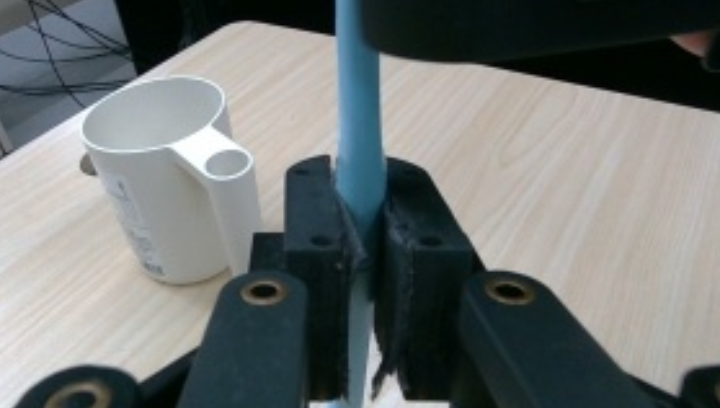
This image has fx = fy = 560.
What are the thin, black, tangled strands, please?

Black cables.

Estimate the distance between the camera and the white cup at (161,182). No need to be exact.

0.26 m.

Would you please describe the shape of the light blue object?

It is long, thin and rod-like.

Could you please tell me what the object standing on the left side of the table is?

A white cup with a handle.

